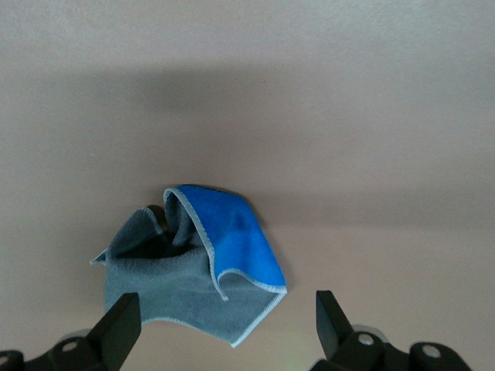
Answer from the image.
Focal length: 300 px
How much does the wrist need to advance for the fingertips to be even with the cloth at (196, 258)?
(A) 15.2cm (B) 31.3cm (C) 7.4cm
(C)
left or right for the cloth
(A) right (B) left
(B)
